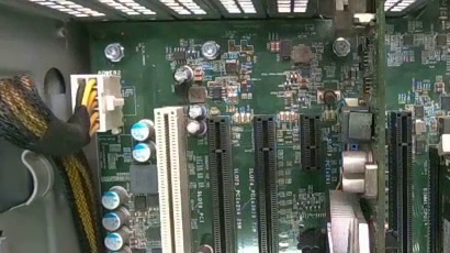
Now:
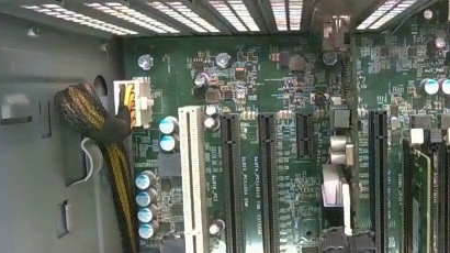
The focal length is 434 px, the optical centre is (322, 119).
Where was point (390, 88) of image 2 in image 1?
[414, 85]
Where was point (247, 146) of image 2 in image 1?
[240, 156]
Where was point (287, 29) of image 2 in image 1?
[290, 10]
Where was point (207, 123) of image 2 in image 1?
[191, 128]
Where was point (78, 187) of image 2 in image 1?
[20, 212]
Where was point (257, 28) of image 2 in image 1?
[252, 7]
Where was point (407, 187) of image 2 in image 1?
[435, 204]
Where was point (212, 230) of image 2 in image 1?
out of view
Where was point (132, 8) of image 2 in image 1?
out of view
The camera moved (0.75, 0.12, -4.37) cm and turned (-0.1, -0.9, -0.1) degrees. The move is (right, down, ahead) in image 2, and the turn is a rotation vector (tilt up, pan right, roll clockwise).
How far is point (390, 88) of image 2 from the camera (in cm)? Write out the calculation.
In image 1: (414, 85)
Lens distortion: small
Without the rotation = (414, 85) rotated by (0.1, 0.9, 0.1) degrees = (421, 84)
Disparity in x = 421 - 390 = 31 px
Pixels from centre = 421 - 322 = 99 px
Depth = (focal length * move right - pixels from centre * move ahead) / disparity = (434 * 0.75 - 99 * (-4.37)) / 31 = (325.5 - (-432.63)) / 31 = 758.13 / 31 = 24.5 cm
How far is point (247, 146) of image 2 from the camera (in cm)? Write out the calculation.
In image 1: (240, 156)
Lens distortion: small
Without the rotation = (240, 156) rotated by (0.1, 0.9, 0.1) degrees = (247, 155)
Disparity in y = 155 - 146 = 9 px, too small to triangulate
Estimated depth ~ 24.1 cm
